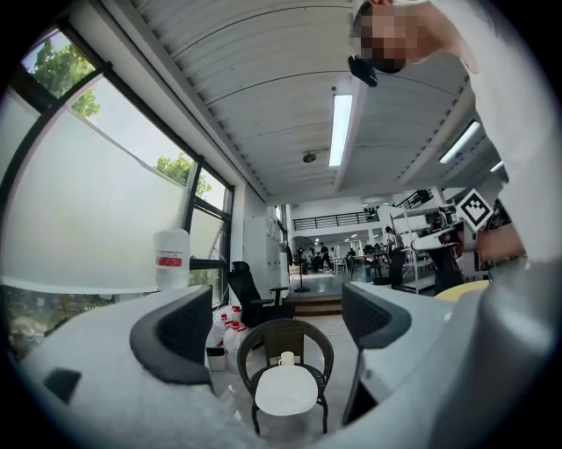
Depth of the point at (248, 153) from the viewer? 2.12 m
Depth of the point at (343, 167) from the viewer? 2.27 m
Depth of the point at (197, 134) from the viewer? 1.31 m
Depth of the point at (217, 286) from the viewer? 1.90 m
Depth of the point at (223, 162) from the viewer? 1.88 m
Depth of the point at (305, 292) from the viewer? 3.16 m
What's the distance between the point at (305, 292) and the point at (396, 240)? 2.70 m
